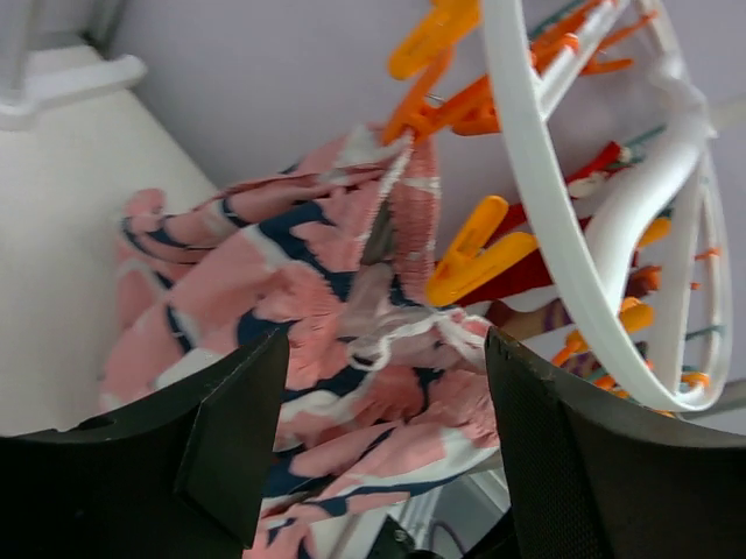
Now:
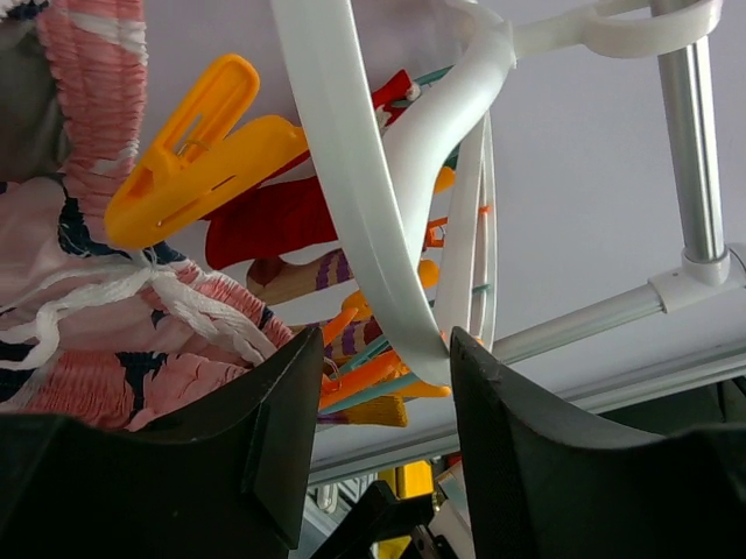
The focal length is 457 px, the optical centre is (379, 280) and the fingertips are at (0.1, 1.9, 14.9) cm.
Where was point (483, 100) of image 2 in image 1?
[677, 177]
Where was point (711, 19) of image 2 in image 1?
out of view
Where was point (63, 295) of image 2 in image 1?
[392, 330]
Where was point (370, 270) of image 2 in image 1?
[582, 315]
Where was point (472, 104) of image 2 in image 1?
[667, 181]
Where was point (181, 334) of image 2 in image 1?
[453, 357]
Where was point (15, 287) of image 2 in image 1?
[367, 324]
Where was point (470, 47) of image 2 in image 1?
[667, 128]
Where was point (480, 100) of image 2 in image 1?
[675, 177]
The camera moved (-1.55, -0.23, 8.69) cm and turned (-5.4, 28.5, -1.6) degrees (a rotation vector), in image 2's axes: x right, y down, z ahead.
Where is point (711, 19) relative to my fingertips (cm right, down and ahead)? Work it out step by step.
Match in image 1: out of view, so can't triangulate
Depth ≈ 18.5 cm
Right of the camera ≈ 13.6 cm
Down from the camera ≈ -10.7 cm
From the fingertips = (right, down, depth) - fingertips = (13.6, -10.7, 18.5) - (0.1, 1.9, 14.9) = (13.5, -12.6, 3.6) cm
Would closing now pinch that exact spot? no
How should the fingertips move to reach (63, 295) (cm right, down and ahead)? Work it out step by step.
Match in image 1: (392, 330)
Lens distortion: small
Corrected for the turn = (392, 330) rotated by (5.4, -28.5, 1.6) degrees = (147, 286)
Shift in x = 147 - 63 = 84 px
Pixels from centre = 147 - 379 = -232 px
Depth = (focal length * move right - pixels from centre * move ahead) / shift = (457 * (-1.55) - (-232) * 8.69) / 84 = (-708.35 - (-2016.08)) / 84 = 1307.73 / 84 = 15.6 cm
Right of the camera = (x - centre x) * depth / focal length = (63 - 379) * 15.6 / 457 = -10.8 cm
Down from the camera = (y - centre y) * depth / focal length = (295 - 280) * 15.6 / 457 = 0.5 cm
From the fingertips = (right, down, depth) - fingertips = (-10.8, 0.5, 15.6) - (0.1, 1.9, 14.9) = (-10.9, -1.4, 0.7) cm
Would closing now pinch that exact spot? no
